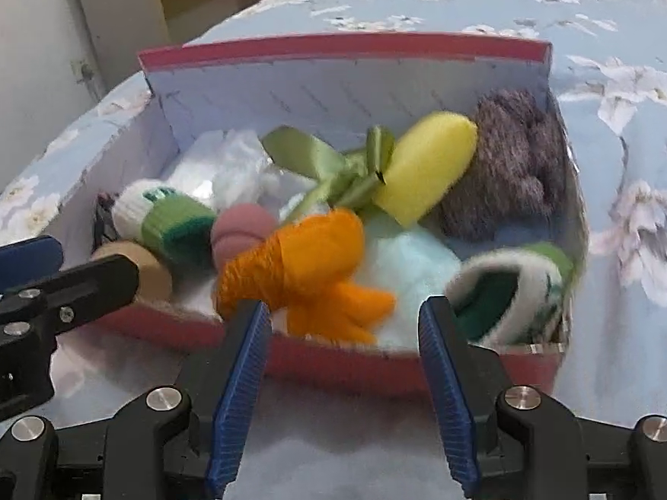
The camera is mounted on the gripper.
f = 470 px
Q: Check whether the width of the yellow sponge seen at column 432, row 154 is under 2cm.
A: No.
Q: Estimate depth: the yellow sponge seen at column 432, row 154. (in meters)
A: 0.207m.
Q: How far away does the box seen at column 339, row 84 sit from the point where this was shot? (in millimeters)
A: 284mm.
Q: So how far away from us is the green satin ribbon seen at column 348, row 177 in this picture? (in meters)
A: 0.222m.
